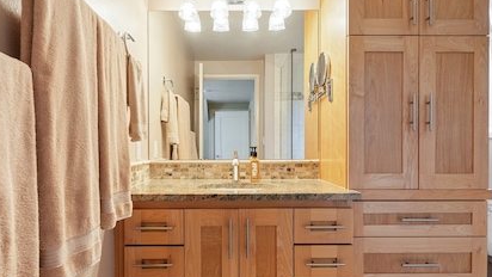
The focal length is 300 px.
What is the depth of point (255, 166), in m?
1.927
